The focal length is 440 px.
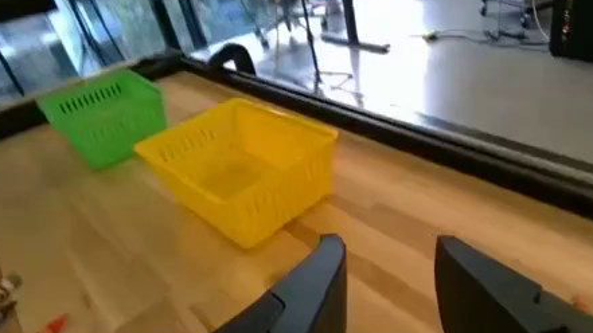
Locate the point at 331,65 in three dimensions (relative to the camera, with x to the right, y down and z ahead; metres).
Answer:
(0.273, -0.762, 3.301)

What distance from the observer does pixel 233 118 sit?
1.475ft

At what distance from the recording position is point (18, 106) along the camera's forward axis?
0.69 m

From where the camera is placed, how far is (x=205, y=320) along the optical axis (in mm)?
289

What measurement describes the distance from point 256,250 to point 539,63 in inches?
112.26

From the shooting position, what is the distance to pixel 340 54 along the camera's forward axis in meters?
3.46

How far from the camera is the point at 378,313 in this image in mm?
260

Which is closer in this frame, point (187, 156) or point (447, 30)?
point (187, 156)

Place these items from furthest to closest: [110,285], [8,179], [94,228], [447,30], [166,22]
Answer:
[447,30]
[166,22]
[8,179]
[94,228]
[110,285]

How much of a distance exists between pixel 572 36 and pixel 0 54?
12.544 feet

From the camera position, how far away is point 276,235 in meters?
0.34

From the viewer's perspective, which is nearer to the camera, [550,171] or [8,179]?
[550,171]

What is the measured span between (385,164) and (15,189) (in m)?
0.40

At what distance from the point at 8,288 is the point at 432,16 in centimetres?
395.9

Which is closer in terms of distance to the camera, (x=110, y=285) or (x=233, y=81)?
(x=110, y=285)

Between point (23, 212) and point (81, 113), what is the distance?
0.18m

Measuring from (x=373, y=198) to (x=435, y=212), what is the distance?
54 millimetres

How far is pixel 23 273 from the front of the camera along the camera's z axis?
37.8 cm

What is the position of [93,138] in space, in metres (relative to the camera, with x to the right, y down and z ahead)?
(-0.210, -0.028, 0.488)

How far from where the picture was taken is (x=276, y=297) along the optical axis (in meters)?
0.07

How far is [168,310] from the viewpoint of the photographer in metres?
0.30

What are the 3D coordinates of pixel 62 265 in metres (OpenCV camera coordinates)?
(-0.186, 0.080, 0.375)

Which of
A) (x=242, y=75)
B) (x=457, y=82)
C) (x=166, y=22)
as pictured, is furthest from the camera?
(x=166, y=22)
